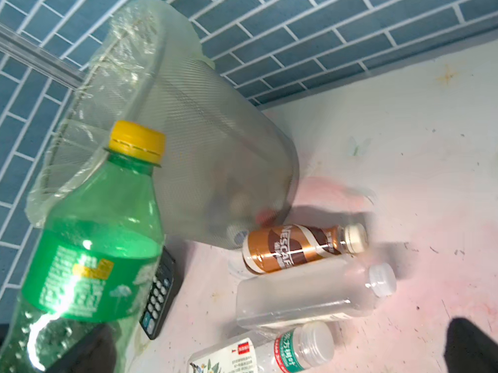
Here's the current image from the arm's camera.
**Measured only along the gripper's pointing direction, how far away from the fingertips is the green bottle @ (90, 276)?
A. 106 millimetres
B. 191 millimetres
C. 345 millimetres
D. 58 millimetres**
D. 58 millimetres

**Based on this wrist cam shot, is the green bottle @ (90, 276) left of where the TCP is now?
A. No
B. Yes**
B. Yes

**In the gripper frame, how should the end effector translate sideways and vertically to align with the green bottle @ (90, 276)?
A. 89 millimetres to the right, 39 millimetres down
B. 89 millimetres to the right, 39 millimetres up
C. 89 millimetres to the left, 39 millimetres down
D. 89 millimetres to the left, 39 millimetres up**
C. 89 millimetres to the left, 39 millimetres down

